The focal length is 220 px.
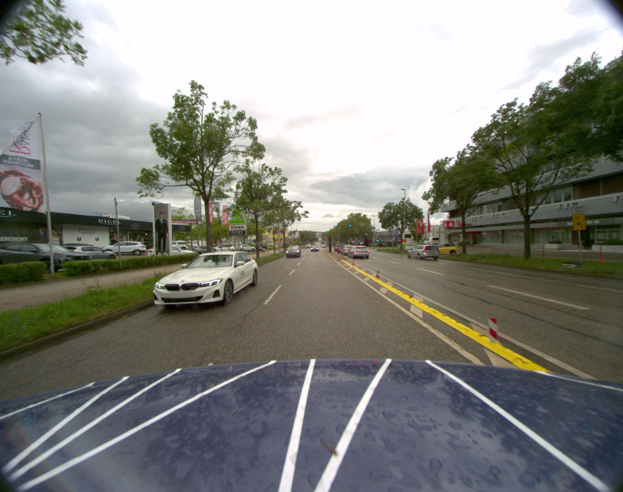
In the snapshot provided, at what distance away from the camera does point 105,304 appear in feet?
19.1

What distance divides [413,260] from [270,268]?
14.2 m

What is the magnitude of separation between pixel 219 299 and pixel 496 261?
20759 millimetres

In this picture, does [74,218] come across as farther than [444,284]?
Yes

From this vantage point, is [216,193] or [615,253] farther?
[615,253]

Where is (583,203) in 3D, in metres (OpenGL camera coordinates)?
(30.35, 4.70, -24.76)

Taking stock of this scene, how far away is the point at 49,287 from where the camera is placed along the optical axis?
8968mm

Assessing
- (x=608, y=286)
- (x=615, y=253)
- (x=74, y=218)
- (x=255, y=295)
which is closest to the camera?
(x=255, y=295)

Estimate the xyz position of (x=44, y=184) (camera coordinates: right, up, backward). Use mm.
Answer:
(-11492, 2630, -9780)

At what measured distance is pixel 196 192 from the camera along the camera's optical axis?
37.3 feet

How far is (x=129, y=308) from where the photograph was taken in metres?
5.99

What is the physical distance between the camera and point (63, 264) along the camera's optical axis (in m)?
11.4

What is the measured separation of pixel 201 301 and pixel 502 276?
14.1 meters

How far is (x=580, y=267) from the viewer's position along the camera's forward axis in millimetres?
11955

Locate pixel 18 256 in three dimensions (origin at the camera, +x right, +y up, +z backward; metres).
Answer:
(-14.58, -0.53, -11.27)

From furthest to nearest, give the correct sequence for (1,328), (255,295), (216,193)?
(216,193), (255,295), (1,328)

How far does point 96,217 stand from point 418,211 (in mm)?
43604

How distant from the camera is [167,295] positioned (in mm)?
5534

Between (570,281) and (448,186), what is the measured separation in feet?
41.7

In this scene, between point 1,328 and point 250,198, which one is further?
point 250,198

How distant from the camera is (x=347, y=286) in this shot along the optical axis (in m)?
8.72

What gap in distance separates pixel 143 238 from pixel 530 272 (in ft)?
173

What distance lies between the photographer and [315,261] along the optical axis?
22.4m
